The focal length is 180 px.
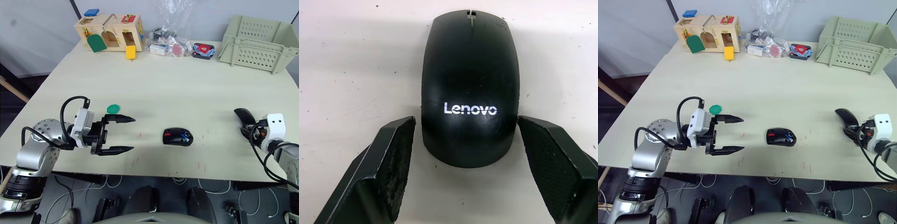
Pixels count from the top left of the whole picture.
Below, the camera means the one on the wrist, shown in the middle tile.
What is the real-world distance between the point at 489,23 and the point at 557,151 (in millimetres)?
88

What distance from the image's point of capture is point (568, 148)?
6.4 cm

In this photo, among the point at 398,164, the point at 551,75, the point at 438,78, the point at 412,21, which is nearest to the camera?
the point at 398,164

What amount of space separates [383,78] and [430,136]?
0.058 metres

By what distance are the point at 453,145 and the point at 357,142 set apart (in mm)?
58

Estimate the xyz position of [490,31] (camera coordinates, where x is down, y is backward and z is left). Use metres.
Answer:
(-0.048, -0.110, -0.026)

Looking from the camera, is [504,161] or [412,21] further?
[412,21]

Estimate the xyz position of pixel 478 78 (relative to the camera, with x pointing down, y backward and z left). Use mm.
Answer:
(-17, -94, -16)

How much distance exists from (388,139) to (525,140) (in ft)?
0.224

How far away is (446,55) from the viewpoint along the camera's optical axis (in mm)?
101

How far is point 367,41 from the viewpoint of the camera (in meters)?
0.139

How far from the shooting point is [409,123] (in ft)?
0.314

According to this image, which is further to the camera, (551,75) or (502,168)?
(551,75)

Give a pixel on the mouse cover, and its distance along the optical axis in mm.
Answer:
(470, 93), 92 mm

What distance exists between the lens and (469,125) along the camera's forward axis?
9.0cm

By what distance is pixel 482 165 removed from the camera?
0.096m

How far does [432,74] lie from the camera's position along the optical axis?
9.9 centimetres

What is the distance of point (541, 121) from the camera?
8.8cm
